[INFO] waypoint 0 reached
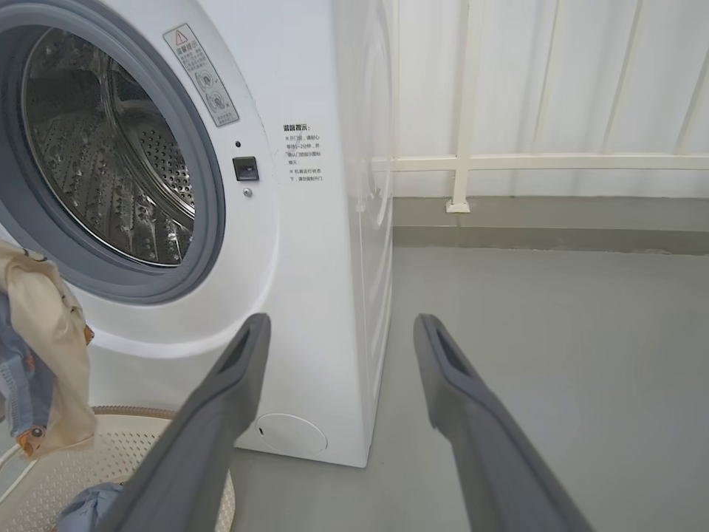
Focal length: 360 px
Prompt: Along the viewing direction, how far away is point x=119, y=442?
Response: 19.4 inches

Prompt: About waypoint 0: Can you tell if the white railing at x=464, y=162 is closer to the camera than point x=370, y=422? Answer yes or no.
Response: No

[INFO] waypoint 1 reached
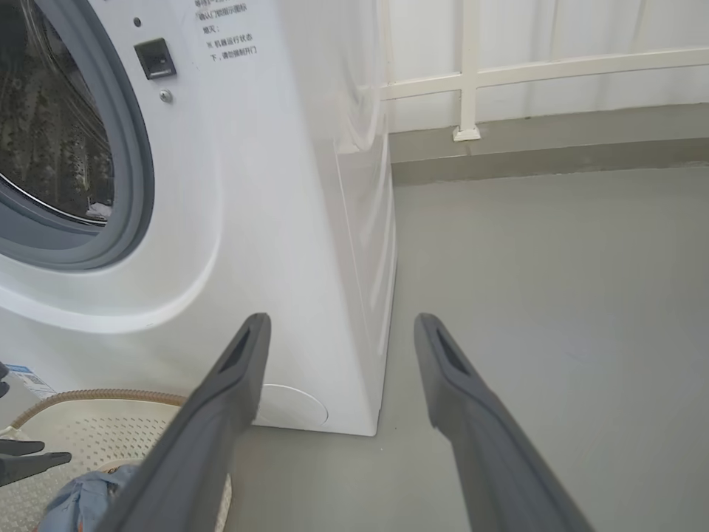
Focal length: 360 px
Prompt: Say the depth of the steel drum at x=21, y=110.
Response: 19.2 inches

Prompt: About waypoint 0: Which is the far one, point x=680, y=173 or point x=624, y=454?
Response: Point x=680, y=173

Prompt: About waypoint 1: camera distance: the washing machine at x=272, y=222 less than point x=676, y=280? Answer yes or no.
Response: Yes

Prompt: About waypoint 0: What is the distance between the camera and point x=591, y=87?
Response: 35.6 inches

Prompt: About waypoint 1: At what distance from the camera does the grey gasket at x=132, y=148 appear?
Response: 9.9 inches

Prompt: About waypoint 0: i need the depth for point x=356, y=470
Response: 20.4 inches

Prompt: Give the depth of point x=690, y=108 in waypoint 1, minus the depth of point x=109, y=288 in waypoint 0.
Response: 18.2 inches

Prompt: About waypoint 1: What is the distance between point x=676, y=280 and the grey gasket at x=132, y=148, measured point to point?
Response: 28.9 inches

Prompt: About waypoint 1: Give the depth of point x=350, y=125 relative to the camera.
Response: 12.4 inches

